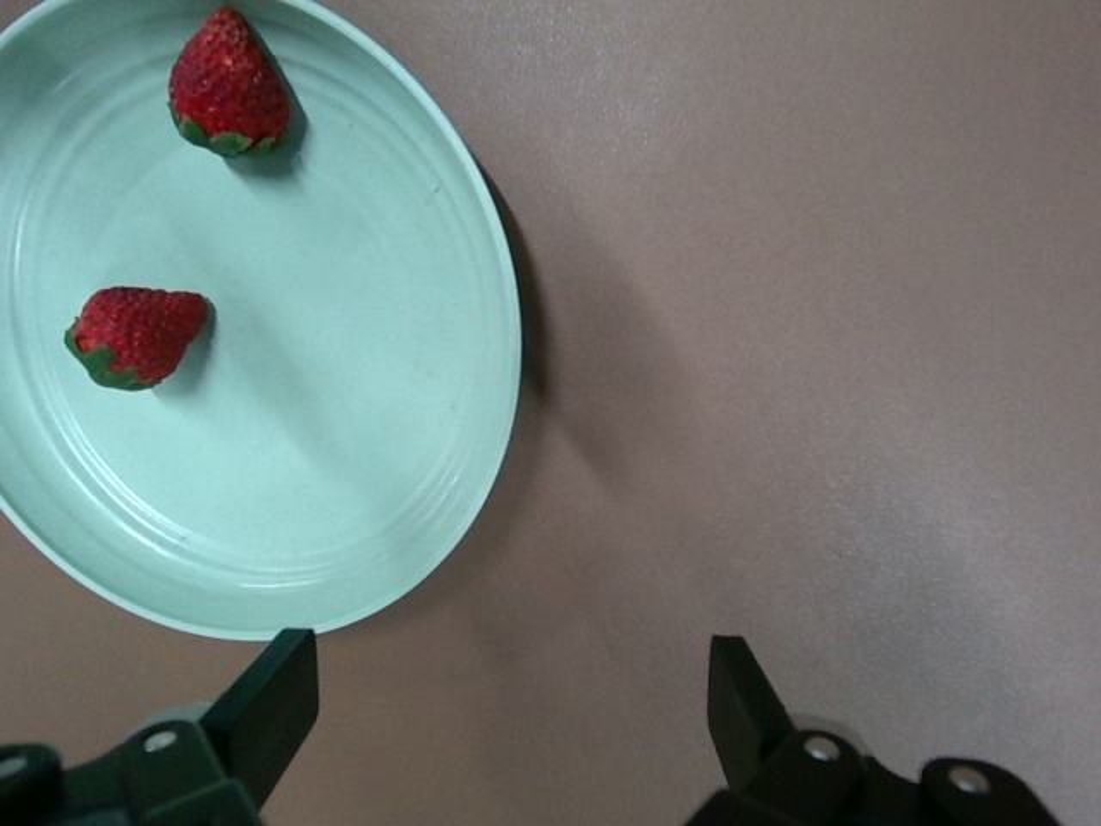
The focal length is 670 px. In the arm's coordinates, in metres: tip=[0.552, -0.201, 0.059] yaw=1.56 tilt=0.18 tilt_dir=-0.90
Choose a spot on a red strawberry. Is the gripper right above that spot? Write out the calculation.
Red strawberry: at (131, 334)
Spot straight below the gripper: (551, 565)
Gap right in the picture ≈ -0.121 m
Gap up in the picture ≈ 0.083 m
Picture right, in the arm's axes = (cos(yaw), sin(yaw)) = (cos(1.56), sin(1.56)) = (0.011, 1.000)
Picture up, in the arm's axes = (-sin(yaw), cos(yaw)) = (-1.000, 0.011)
Move = gap right × picture right + gap up × picture up = -0.121 × (0.011, 1.000) + 0.083 × (-1.000, 0.011) = (-0.084, -0.120) m
Goal = tip + move = (0.552, -0.201) + (-0.084, -0.120) = (0.468, -0.321) m
Distance to move = √((-0.084)² + (-0.120)²) = 0.146 m
Lined up (within 0.02 m)? 0.146 ≥ 0.02, so no
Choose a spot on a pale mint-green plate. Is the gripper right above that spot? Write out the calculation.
Pale mint-green plate: at (312, 463)
Spot straight below the gripper: (551, 565)
Gap right in the picture ≈ -0.080 m
Gap up in the picture ≈ 0.036 m
Picture right, in the arm's axes = (cos(yaw), sin(yaw)) = (cos(1.56), sin(1.56)) = (0.011, 1.000)
Picture up, in the arm's axes = (-sin(yaw), cos(yaw)) = (-1.000, 0.011)
Move = gap right × picture right + gap up × picture up = -0.080 × (0.011, 1.000) + 0.036 × (-1.000, 0.011) = (-0.037, -0.080) m
Goal = tip + move = (0.552, -0.201) + (-0.037, -0.080) = (0.515, -0.281) m
Distance to move = √((-0.037)² + (-0.080)²) = 0.088 m
Lined up (within 0.02 m)? 0.088 ≥ 0.02, so no
